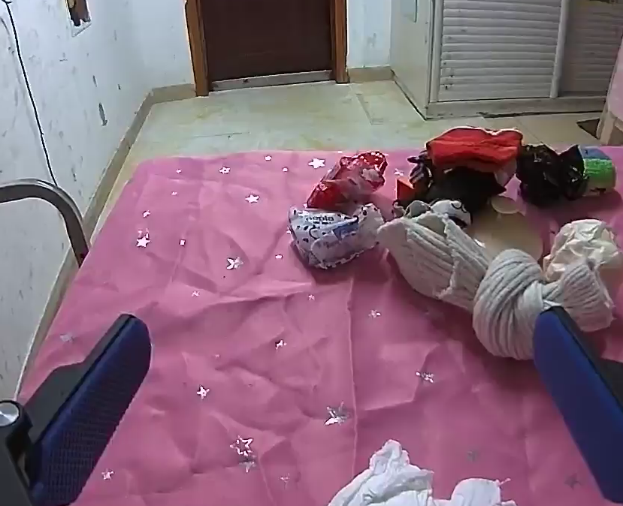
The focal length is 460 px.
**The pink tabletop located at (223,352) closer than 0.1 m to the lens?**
no

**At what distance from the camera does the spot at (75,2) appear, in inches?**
55.3 in

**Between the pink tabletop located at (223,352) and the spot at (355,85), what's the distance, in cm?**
250.9 cm

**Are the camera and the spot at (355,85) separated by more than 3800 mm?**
no

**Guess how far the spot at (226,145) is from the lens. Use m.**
2.054 m

